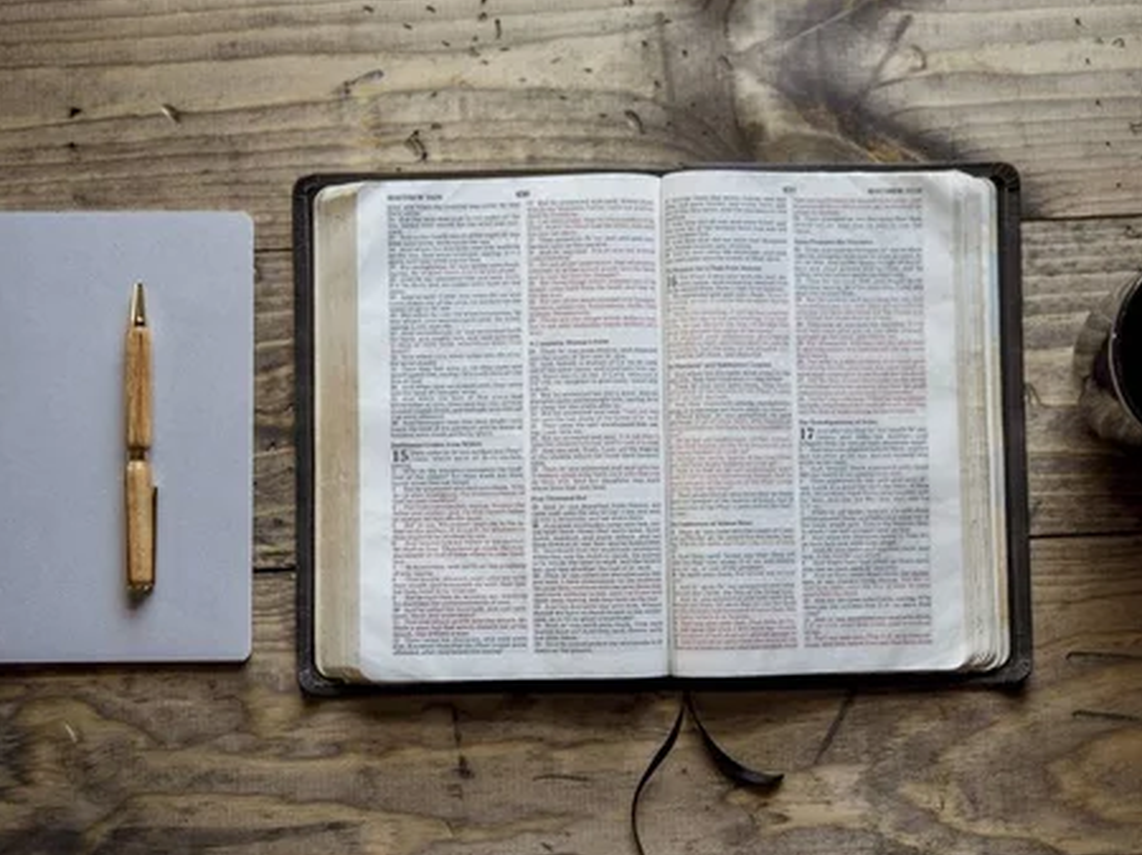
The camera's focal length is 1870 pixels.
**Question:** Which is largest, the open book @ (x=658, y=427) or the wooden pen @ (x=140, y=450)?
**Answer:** the open book

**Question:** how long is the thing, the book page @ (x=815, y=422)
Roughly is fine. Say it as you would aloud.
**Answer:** twenty-three centimetres

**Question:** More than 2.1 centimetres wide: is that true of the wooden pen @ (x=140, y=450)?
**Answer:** no

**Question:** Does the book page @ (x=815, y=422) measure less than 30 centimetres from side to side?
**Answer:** yes

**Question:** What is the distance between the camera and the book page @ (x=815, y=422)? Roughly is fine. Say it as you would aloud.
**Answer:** eighty-six centimetres

